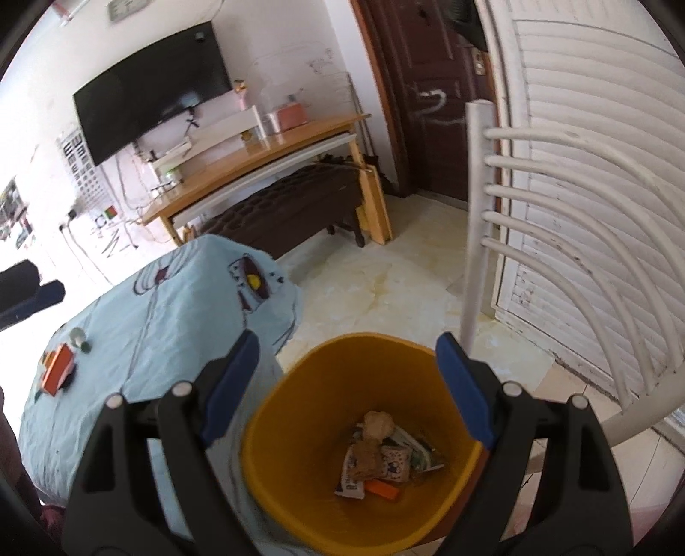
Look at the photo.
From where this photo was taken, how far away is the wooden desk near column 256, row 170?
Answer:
Estimated at 1009 millimetres.
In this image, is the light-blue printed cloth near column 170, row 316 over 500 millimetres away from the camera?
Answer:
nope
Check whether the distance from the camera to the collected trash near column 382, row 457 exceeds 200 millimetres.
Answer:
yep
